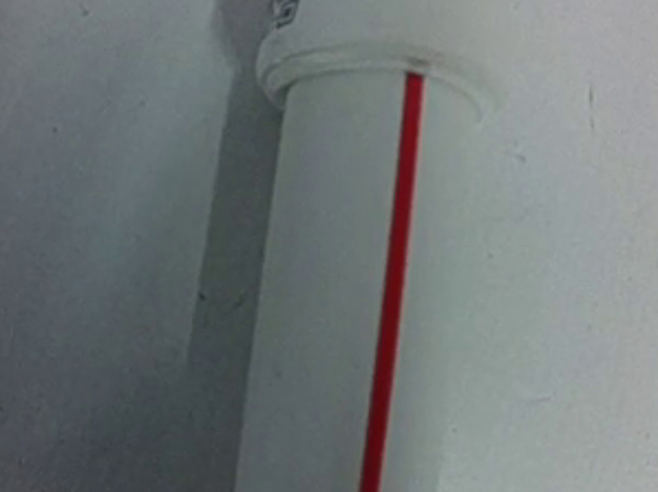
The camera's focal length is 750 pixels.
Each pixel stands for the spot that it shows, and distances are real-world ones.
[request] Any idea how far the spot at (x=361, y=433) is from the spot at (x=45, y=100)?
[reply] About 59 millimeters.
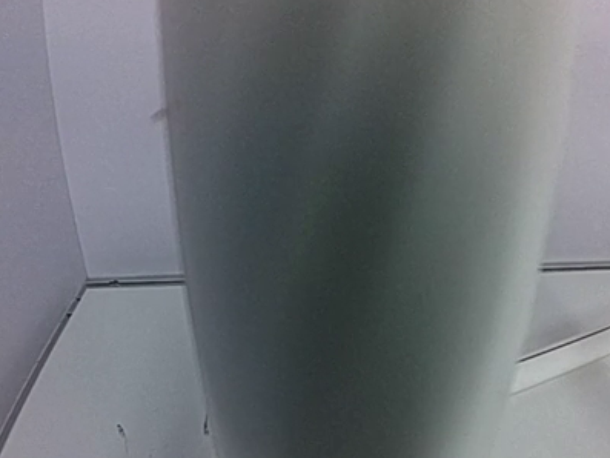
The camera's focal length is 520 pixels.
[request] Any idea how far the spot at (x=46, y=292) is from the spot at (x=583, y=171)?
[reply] About 568 millimeters.
